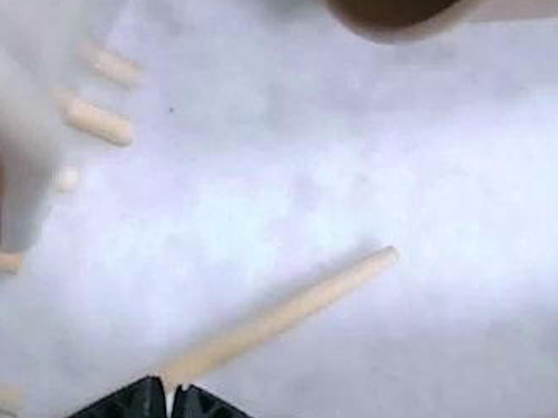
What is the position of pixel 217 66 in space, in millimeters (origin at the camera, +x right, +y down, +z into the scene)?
(-12, -29, 155)

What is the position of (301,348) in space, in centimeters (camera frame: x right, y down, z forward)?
(0.5, 2.9, 15.7)

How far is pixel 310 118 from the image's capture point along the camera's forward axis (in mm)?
162

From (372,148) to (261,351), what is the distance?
0.162 feet

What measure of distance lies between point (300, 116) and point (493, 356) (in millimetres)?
67

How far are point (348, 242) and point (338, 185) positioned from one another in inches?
0.48

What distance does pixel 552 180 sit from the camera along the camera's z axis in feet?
0.60

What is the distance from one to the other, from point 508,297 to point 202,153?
0.250 feet

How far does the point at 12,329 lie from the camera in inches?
5.33

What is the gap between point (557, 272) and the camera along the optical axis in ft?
0.59

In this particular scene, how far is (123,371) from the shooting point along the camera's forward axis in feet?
0.47

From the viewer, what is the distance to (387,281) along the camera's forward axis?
16.7 centimetres

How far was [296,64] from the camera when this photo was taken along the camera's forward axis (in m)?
0.16

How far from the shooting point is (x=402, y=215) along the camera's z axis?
16.9 cm

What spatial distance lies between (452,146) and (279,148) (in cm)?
4.1

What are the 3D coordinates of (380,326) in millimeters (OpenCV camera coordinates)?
(21, 25, 164)

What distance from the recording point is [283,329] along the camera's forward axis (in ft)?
0.51
